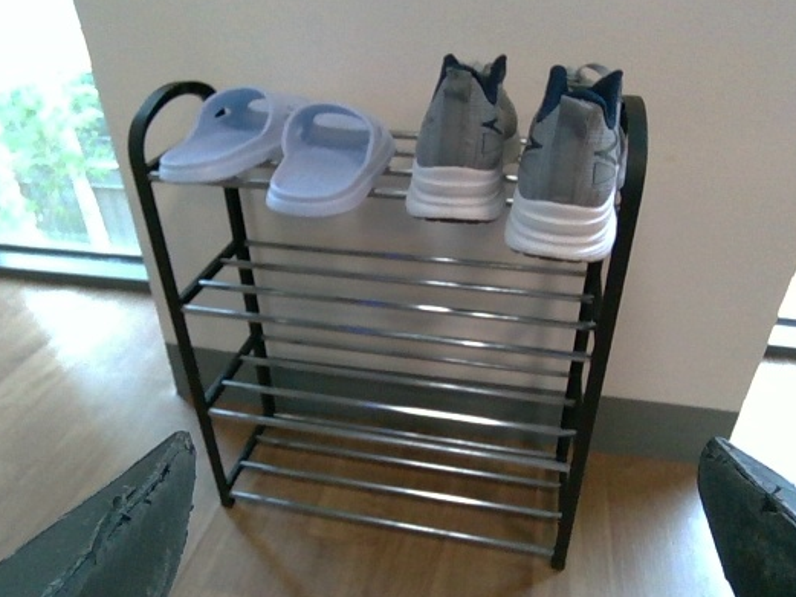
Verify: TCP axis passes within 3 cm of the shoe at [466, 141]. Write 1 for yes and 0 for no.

0

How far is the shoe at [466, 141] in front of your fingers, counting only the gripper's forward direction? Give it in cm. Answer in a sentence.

The forward distance from the fingertips along the tool axis to the shoe at [466, 141] is 42 cm.

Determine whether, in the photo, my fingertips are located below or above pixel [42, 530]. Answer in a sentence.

In the photo, the fingertips are above pixel [42, 530].

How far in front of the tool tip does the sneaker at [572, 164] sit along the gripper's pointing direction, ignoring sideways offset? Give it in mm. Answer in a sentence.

Along the gripper's pointing direction, the sneaker at [572, 164] lies ahead of the fingertips by 363 mm.

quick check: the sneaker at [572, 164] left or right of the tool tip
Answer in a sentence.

To reach the sneaker at [572, 164], the hand has to go right.

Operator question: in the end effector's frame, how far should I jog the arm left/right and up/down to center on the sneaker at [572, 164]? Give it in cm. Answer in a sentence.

It's 12 cm right and 5 cm down in the gripper's frame.

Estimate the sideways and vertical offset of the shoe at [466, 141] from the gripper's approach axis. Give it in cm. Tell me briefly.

It's 5 cm right and 5 cm down.

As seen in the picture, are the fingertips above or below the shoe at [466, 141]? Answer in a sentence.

In the picture, the fingertips are below the shoe at [466, 141].

